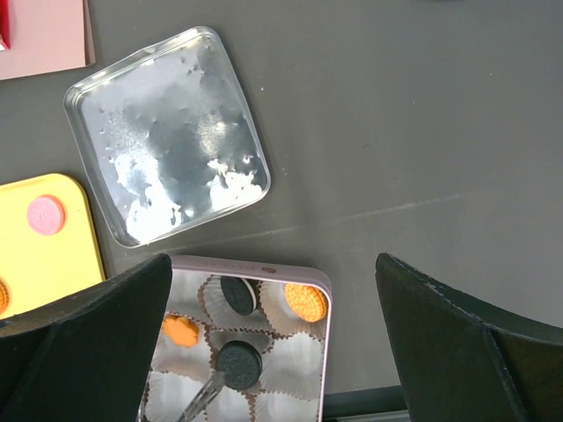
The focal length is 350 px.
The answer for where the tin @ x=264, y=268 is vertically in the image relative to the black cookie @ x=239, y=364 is up.
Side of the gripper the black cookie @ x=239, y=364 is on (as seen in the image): left
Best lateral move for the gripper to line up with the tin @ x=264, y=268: left.
